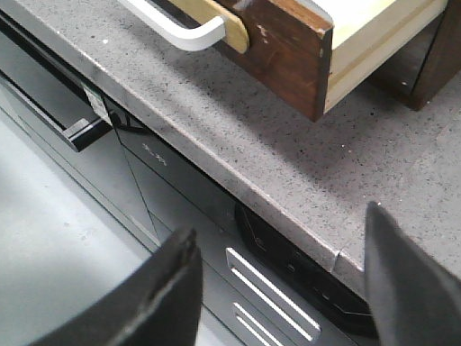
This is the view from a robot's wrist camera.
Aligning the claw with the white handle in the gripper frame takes 2.3 in left and 1.1 in up.
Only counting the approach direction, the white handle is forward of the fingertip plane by 7.0 in.
